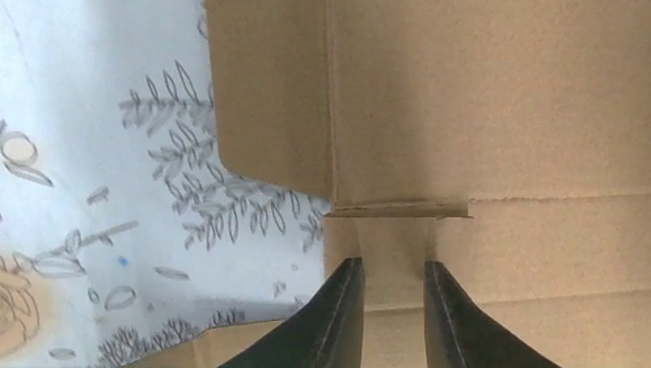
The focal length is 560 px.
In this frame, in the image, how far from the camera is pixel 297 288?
0.511ft

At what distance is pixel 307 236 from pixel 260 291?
20 mm

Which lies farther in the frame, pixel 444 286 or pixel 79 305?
pixel 79 305

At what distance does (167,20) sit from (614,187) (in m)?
0.12

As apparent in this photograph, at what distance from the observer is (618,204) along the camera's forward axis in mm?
150

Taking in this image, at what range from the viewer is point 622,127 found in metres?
0.14

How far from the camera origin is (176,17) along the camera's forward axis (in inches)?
5.49

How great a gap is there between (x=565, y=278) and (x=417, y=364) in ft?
0.17

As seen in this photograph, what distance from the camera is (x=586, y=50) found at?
0.14 meters

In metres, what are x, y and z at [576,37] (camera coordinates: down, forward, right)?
(-0.038, 0.140, 0.065)

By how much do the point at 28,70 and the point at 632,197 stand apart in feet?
0.52

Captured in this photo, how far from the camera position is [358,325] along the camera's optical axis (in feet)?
0.42

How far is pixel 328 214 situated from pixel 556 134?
2.55 inches

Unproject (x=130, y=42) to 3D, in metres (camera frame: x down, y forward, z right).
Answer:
(-0.033, 0.141, -0.045)

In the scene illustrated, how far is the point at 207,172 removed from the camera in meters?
0.15

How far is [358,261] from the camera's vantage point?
14.9 cm

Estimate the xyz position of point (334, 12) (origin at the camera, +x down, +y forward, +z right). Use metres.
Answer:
(-0.040, 0.135, 0.003)

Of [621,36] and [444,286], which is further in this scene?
[621,36]

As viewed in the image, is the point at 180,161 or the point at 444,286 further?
the point at 180,161

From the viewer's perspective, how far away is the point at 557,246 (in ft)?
0.50

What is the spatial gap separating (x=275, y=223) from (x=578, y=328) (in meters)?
0.09
